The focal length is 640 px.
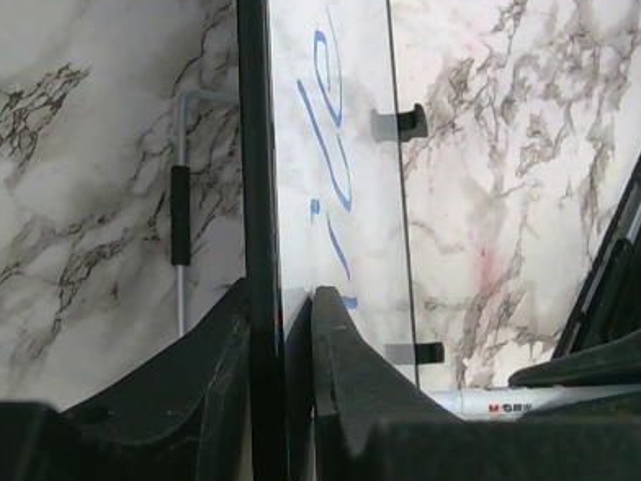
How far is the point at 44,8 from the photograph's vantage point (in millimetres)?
313

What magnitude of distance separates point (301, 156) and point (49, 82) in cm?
21.8

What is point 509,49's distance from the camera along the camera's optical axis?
0.54 metres

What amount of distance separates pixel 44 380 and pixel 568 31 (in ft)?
1.76

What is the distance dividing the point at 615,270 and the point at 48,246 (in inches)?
18.86

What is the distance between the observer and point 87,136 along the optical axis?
0.32 metres

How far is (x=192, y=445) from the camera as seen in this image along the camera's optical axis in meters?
0.07

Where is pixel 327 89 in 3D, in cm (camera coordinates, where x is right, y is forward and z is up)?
(0.2, 18.5, 4.4)

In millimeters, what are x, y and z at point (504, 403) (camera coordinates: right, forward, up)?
(64, 225, -57)

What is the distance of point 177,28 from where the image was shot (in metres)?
0.36

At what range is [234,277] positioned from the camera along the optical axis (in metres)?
0.36

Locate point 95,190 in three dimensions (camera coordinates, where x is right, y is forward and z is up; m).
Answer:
(-0.112, 0.317, 0.025)

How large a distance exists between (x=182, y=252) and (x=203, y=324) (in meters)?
0.23

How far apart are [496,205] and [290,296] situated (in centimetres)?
40.1

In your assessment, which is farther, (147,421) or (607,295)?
(607,295)

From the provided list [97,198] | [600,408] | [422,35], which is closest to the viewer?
[600,408]

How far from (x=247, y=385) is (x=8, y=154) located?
23.5 centimetres

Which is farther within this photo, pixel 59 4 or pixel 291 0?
pixel 59 4

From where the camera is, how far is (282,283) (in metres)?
0.12

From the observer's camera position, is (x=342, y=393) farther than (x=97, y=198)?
No

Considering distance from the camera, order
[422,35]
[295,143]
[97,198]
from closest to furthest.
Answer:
[295,143] → [97,198] → [422,35]

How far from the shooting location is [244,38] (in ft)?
0.39

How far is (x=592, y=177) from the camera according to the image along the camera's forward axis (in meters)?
0.58
